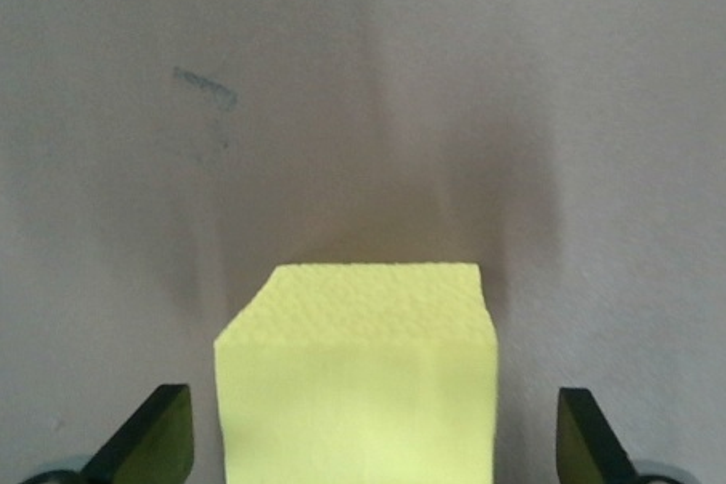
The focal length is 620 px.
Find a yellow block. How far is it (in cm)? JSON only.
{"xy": [356, 369], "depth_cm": 12.4}
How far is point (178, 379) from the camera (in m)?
0.194
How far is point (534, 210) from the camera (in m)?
0.182
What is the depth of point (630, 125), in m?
0.178
